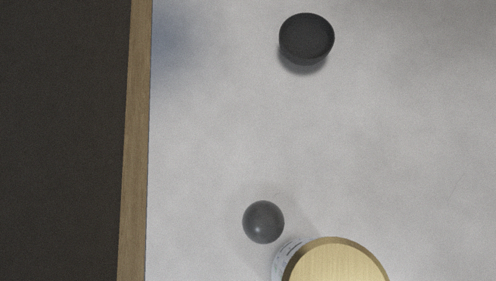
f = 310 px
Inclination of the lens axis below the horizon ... 72°
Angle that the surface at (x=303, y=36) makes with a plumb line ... 90°
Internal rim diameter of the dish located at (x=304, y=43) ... 60 millimeters
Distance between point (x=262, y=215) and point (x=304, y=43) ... 209 millimeters
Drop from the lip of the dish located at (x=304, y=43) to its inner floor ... 13 millimeters
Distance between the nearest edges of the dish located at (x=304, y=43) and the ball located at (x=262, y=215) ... 160 millimeters
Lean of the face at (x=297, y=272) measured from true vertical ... 90°
